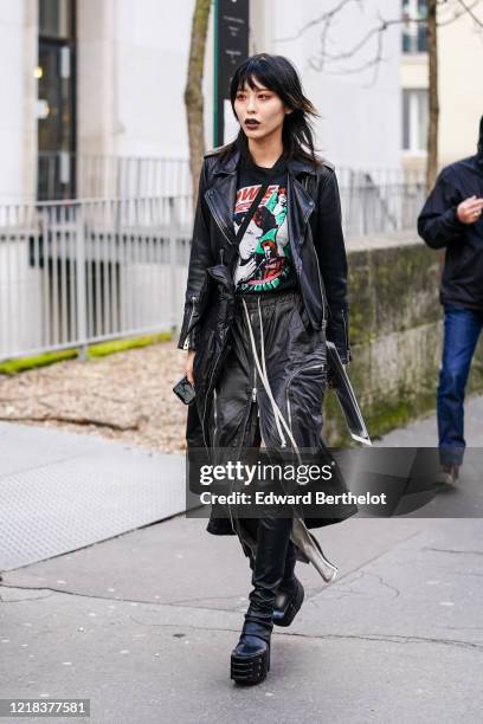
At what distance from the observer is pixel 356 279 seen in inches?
332

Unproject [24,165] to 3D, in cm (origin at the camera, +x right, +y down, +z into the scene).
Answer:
(-250, -227, 1633)

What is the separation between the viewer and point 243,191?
187 inches

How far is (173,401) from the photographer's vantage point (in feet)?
32.8

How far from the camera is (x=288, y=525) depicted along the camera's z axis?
15.2ft

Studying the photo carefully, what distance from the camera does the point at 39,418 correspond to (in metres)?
9.33

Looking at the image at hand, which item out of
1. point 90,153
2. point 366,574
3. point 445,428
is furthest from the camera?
point 90,153

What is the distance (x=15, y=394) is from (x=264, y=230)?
19.3ft

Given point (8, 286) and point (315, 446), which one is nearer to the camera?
point (315, 446)

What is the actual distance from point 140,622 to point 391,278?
4.20m

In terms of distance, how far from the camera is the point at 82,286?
12.2m

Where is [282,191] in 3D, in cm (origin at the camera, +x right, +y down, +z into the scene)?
(14, -57, 471)

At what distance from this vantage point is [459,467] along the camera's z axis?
8.09m

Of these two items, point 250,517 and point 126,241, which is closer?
point 250,517

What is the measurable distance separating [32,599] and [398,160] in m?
20.8

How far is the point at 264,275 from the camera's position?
4703 mm

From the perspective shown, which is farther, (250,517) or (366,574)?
(366,574)

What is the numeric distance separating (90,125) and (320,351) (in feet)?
43.8

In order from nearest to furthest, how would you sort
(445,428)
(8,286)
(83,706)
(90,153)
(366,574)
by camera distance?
(83,706), (366,574), (445,428), (8,286), (90,153)

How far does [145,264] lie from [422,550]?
7089 mm

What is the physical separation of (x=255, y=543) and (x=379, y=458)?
3.66 meters

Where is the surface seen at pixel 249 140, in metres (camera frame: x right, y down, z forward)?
(0.03, -0.75, 4.76)

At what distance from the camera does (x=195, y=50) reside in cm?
930
